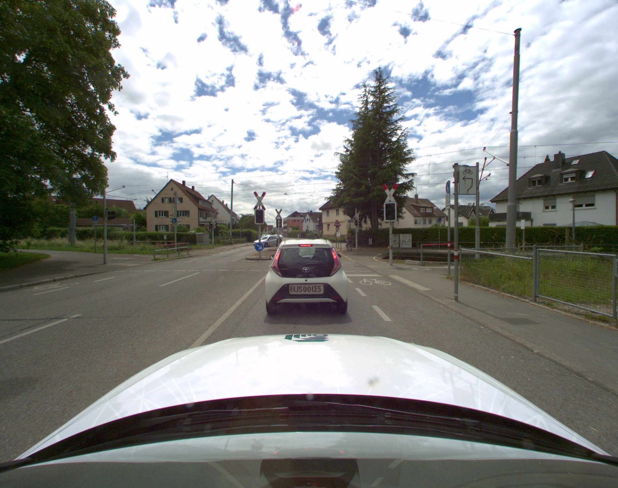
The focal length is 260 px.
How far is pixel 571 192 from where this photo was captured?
97.1ft

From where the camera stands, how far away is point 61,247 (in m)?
23.6

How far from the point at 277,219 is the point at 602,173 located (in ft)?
115

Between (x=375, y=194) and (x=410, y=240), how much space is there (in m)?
5.84

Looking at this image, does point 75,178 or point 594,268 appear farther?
point 75,178

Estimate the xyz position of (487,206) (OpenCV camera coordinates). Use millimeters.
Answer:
(49736, -10334, 74902)

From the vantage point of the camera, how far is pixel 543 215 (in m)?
32.3

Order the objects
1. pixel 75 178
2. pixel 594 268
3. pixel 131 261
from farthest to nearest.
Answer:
pixel 131 261
pixel 75 178
pixel 594 268

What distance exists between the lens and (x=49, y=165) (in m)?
9.74

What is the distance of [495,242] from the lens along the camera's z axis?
20842 millimetres

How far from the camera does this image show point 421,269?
11686 mm

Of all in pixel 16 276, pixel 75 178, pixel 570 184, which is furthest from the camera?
pixel 570 184

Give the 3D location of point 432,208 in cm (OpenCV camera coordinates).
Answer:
(2813, -821, 6076)

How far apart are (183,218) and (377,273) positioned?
170 feet

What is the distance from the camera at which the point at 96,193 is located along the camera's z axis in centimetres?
1521

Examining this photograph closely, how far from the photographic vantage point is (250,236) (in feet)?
181

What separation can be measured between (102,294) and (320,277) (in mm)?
6323

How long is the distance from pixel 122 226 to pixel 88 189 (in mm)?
35788

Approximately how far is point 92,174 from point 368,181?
23.1m

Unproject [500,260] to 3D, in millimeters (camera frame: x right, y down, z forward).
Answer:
(5885, 478, 8335)

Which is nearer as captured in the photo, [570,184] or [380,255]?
[380,255]

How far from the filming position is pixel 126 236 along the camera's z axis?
3687 cm

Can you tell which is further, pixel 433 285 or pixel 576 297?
pixel 433 285
